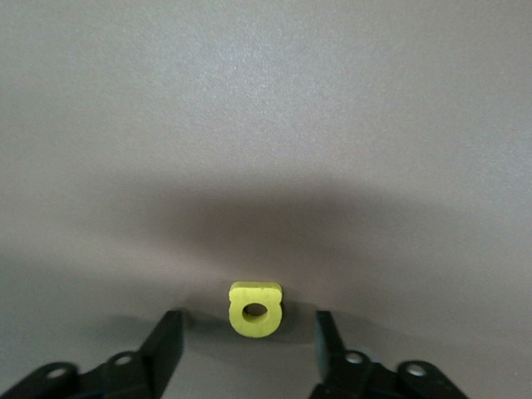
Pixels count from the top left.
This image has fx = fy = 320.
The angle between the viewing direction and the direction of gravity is 10 degrees.
